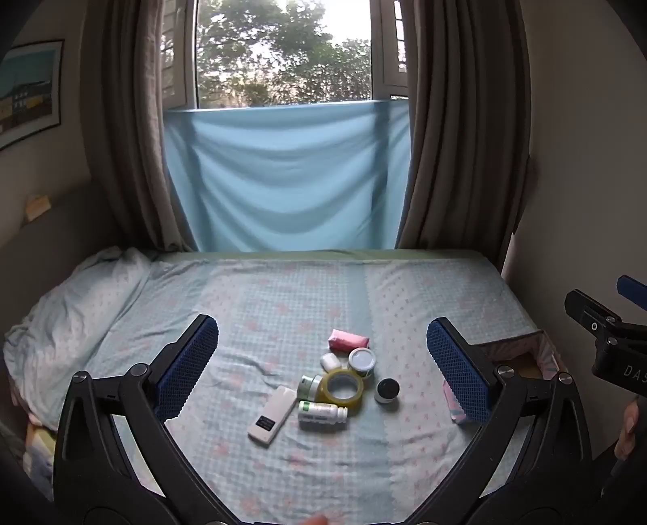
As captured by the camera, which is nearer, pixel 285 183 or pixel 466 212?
pixel 466 212

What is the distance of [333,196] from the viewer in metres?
1.171

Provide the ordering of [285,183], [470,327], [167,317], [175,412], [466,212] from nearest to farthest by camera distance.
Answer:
[175,412] → [470,327] → [167,317] → [466,212] → [285,183]

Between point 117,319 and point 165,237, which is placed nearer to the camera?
point 117,319

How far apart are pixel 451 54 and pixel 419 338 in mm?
1003

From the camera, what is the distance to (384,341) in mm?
660

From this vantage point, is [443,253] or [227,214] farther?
[227,214]

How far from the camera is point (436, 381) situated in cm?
52.5

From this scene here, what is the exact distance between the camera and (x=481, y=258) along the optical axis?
3.136 ft

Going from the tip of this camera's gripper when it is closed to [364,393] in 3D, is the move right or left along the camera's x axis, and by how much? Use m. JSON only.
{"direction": "right", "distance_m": 0.098}

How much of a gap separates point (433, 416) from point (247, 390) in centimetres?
45.9

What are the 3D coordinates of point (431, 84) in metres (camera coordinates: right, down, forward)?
(0.399, -0.608, 0.721)

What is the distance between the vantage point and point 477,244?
1.067 m

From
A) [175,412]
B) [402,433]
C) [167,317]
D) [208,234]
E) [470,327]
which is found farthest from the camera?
[208,234]

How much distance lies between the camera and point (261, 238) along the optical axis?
1.287 metres

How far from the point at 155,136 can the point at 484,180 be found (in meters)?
1.425

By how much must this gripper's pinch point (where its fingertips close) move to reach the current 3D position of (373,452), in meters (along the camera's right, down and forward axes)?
(0.103, 0.400, 0.259)

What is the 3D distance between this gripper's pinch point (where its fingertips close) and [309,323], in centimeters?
62.8

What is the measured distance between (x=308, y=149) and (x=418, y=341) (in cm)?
89.1

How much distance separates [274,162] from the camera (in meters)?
1.094

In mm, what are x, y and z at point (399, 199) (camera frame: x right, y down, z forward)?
(361, -230, 1154)

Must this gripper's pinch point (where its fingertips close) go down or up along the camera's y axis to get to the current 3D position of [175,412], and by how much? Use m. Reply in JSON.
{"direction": "down", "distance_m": 0.030}

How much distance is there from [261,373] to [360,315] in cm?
34.5

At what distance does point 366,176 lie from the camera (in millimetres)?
1119

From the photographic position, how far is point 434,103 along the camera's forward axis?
75.0 cm

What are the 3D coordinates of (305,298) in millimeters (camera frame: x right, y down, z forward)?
(-64, 171, 821)

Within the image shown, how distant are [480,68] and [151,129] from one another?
1.353 metres
